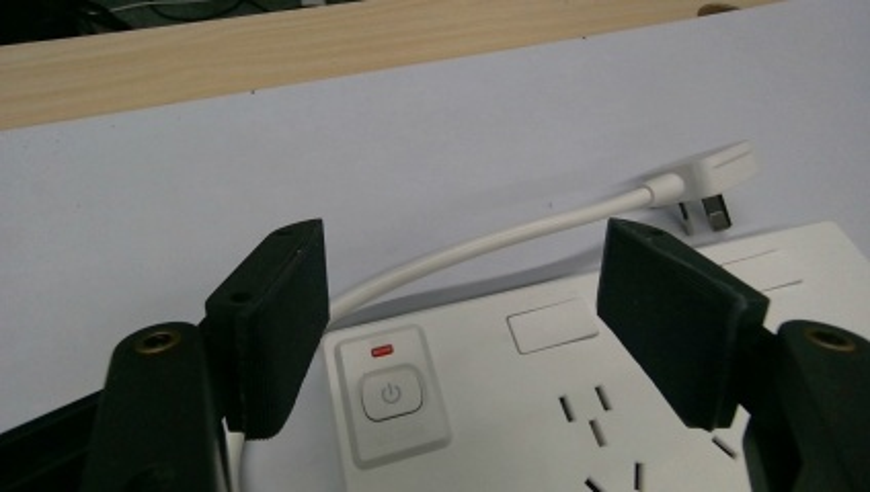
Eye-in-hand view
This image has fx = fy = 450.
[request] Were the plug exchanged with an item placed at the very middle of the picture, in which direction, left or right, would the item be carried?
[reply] right
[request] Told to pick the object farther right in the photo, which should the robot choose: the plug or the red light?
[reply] the plug
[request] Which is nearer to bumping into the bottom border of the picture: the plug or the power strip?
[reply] the power strip
